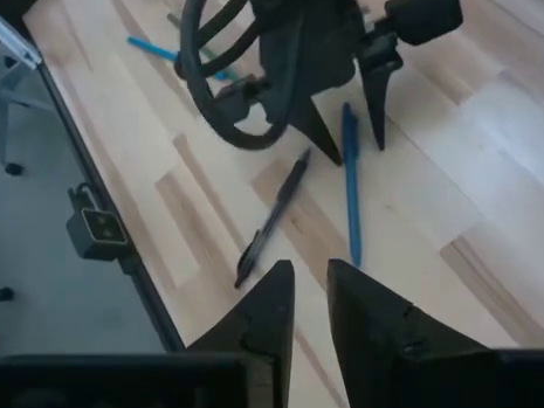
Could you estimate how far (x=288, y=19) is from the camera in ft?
0.81

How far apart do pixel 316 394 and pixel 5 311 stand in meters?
1.94

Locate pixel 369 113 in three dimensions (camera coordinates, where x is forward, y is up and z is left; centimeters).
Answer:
(33.3, 7.9, -8.5)

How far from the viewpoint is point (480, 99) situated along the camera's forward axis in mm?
299

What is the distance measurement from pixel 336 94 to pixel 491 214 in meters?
0.17

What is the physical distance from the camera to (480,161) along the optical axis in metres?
0.29

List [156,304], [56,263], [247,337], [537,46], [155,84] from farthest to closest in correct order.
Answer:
[56,263] > [155,84] > [156,304] > [537,46] > [247,337]

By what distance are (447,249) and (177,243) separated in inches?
9.86

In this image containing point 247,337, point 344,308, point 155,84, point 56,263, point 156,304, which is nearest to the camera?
point 247,337

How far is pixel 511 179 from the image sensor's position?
10.98 inches

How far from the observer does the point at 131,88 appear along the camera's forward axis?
1.503 feet

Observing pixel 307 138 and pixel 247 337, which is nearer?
pixel 247 337

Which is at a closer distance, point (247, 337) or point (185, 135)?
point (247, 337)

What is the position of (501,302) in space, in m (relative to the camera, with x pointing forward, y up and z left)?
(0.266, -0.070, -0.163)

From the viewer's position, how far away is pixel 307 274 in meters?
0.33

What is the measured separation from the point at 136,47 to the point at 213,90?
0.14 metres

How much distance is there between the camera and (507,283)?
0.27 meters

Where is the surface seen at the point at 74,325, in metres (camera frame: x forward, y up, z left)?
(1.549, -0.501, 0.813)

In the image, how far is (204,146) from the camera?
0.40m

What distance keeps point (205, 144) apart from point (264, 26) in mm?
166

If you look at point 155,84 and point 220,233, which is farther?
point 155,84

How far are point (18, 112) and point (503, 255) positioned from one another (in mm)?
2358

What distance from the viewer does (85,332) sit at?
151.6 centimetres
